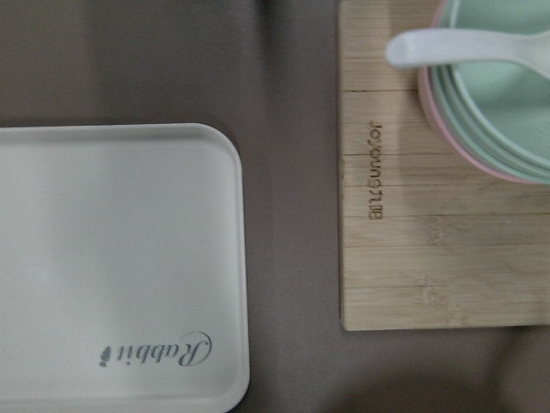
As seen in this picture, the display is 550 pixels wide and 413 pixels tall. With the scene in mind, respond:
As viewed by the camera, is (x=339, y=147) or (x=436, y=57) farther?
(x=339, y=147)

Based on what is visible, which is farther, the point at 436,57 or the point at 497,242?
the point at 497,242

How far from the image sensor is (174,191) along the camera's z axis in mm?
303

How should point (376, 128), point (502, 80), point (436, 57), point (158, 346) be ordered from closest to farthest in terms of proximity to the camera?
point (436, 57)
point (502, 80)
point (376, 128)
point (158, 346)

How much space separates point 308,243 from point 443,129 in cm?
12.9

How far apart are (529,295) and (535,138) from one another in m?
0.139

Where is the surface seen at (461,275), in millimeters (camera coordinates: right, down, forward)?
(139, 53, 297)

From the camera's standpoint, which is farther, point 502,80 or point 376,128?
point 376,128

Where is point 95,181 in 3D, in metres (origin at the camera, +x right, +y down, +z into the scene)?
(-0.136, -0.018, 0.301)

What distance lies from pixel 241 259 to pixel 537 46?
0.226 m

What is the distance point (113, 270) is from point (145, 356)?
0.239 ft

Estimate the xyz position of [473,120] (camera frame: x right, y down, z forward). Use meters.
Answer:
(0.097, -0.042, 0.196)

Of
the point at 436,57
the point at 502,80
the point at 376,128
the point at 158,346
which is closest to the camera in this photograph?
the point at 436,57

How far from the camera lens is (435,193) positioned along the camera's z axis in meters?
0.291

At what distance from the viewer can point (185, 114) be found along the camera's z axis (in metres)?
0.298

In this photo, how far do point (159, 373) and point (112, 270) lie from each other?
0.090 metres

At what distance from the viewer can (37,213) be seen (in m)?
0.302

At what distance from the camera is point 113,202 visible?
0.302 meters

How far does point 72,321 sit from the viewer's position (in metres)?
0.309

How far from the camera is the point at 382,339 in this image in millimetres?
316

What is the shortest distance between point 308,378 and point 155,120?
23.3 centimetres

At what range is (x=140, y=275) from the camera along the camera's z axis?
1.009 ft

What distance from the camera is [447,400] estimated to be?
32.1 cm
